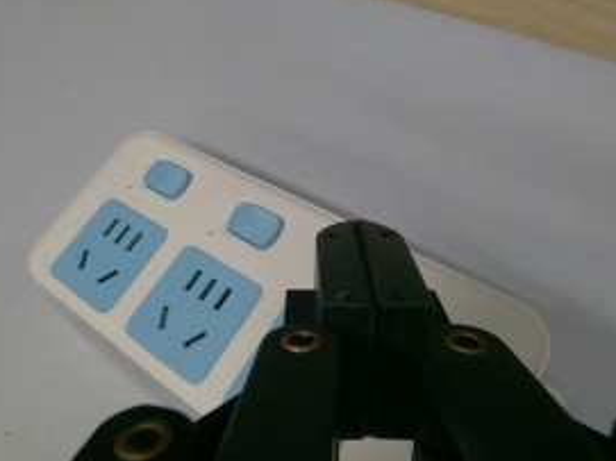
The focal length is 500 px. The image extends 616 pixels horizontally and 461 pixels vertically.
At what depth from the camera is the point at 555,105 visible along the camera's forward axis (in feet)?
0.617

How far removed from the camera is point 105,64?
26.6 centimetres

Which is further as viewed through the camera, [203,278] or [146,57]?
[146,57]

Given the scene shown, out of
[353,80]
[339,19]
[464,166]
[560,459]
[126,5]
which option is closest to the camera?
[560,459]

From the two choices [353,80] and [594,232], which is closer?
[594,232]

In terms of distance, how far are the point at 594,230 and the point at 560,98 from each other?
57 mm

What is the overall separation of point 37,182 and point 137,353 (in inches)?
5.21

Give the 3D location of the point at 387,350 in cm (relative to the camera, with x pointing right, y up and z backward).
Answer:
(1.2, -1.9, -7.8)

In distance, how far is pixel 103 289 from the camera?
0.163m

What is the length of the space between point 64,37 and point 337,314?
0.288 metres

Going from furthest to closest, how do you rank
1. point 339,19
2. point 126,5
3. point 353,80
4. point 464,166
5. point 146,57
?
point 126,5 > point 146,57 > point 339,19 > point 353,80 > point 464,166

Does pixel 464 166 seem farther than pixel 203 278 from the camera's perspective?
Yes

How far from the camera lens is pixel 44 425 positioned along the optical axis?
0.177 metres

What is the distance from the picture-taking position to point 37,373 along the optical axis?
7.39 inches

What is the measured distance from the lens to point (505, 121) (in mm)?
190

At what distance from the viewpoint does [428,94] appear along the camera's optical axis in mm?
204

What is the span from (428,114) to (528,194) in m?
0.051

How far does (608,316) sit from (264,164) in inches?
5.32

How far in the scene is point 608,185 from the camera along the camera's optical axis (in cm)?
16.9

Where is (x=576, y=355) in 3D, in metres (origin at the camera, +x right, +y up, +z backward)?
(0.080, -0.037, -0.148)

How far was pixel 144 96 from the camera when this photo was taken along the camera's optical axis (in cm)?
24.6

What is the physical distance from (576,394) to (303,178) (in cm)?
12.0

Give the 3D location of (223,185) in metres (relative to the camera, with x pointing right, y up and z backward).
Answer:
(-0.029, 0.016, -0.170)
